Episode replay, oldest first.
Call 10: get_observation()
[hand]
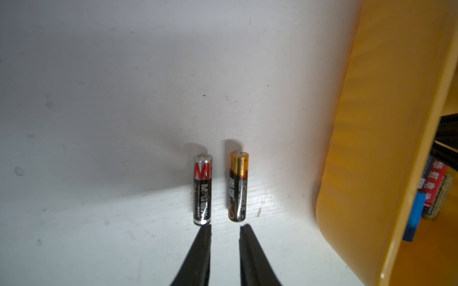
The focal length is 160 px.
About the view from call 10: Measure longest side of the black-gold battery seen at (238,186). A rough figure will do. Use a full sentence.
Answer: Lengthwise, the black-gold battery seen at (238,186) comes in at around 0.05 m.
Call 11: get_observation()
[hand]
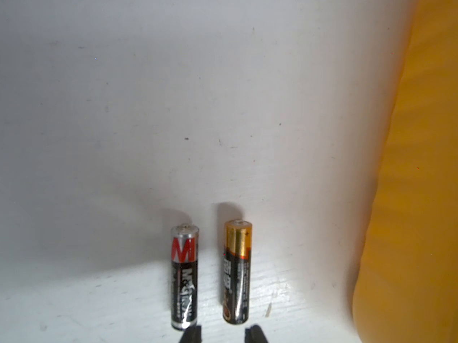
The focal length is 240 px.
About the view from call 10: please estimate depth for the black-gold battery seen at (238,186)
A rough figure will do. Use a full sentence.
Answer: The depth at the black-gold battery seen at (238,186) is 0.12 m.
